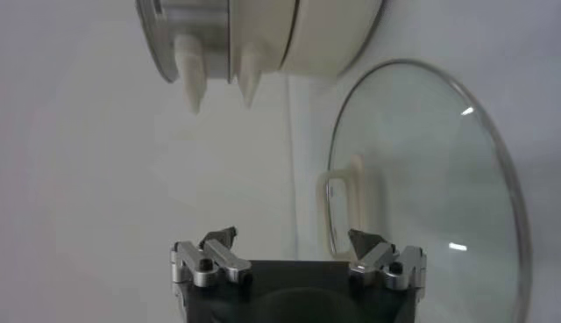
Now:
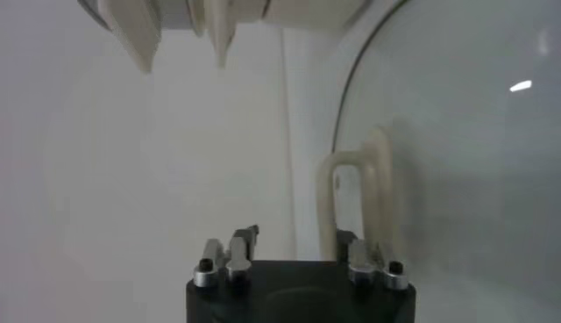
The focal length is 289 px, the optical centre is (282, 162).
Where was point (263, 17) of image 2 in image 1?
[279, 69]
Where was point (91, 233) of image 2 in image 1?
[121, 234]
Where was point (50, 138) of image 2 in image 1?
[90, 153]
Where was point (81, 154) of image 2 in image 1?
[115, 167]
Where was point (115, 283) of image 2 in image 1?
[140, 279]
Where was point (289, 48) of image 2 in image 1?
[293, 80]
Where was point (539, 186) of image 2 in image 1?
[445, 192]
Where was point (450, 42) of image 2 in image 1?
[402, 102]
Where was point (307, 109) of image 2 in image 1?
[307, 132]
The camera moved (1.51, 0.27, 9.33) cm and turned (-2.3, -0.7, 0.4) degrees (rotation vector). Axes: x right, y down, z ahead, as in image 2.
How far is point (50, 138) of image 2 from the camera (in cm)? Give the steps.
Same point in image 1: (90, 153)
Lens distortion: small
Corrected for the turn = (90, 153) rotated by (2.3, 0.7, -0.4) degrees = (95, 143)
Parallax in x = 95 - 50 = 45 px
Pixels from centre = 95 - 282 = -187 px
Depth = (focal length * move right - pixels from centre * move ahead) / parallax = (289 * 1.51 - (-187) * 9.33) / 45 = (436.39 - (-1744.71)) / 45 = 2181.1 / 45 = 48.5 cm
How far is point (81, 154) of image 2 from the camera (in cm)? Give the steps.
Same point in image 1: (115, 167)
Lens distortion: small
Corrected for the turn = (115, 167) rotated by (2.3, 0.7, -0.4) degrees = (120, 157)
Parallax in x = 120 - 81 = 39 px
Pixels from centre = 120 - 282 = -162 px
Depth = (focal length * move right - pixels from centre * move ahead) / parallax = (289 * 1.51 - (-162) * 9.33) / 39 = (436.39 - (-1511.46)) / 39 = 1947.85 / 39 = 49.9 cm
